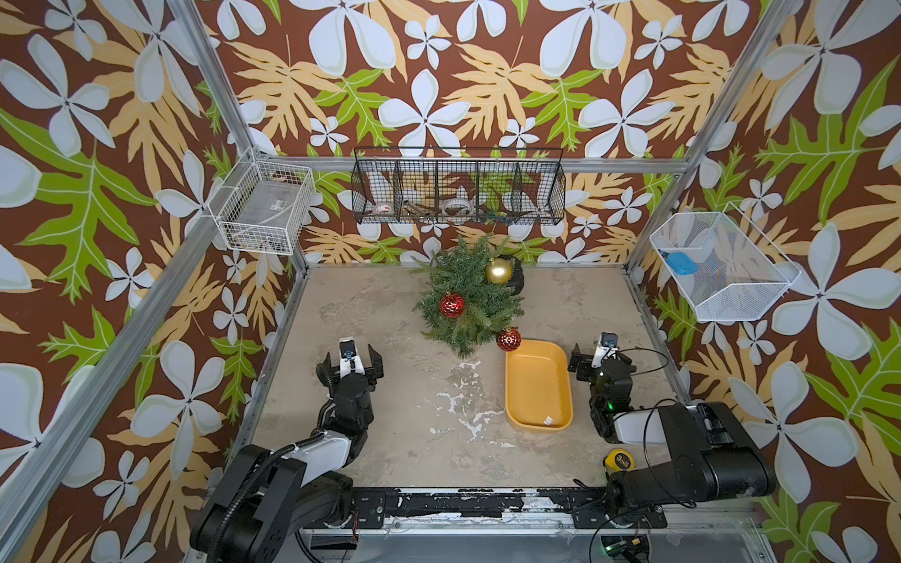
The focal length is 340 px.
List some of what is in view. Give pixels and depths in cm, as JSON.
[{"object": "black mounting rail", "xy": [576, 506], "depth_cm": 75.6}, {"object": "yellow tape measure", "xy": [618, 459], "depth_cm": 80.3}, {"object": "black wire basket", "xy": [526, 185], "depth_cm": 99.1}, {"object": "white wire basket", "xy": [263, 207], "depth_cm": 87.0}, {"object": "blue object in basket", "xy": [682, 263], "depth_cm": 87.1}, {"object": "white mesh basket", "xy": [741, 272], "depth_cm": 79.1}]
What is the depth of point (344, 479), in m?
0.681
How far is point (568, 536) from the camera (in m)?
0.724
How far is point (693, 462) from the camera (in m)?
0.452
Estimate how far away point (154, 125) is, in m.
0.636
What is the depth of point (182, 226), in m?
0.702
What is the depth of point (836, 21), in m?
0.606
